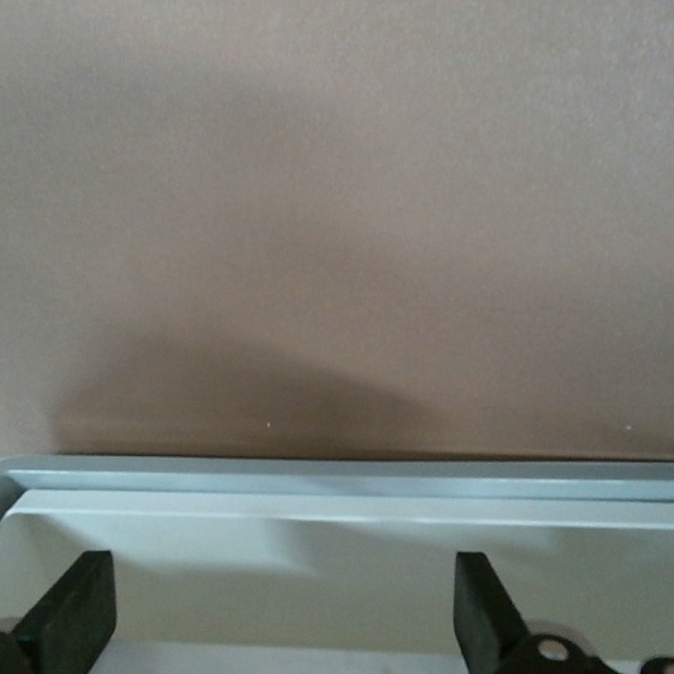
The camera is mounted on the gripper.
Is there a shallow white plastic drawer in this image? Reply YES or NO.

YES

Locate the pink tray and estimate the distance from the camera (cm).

not in the image

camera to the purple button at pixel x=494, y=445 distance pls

not visible

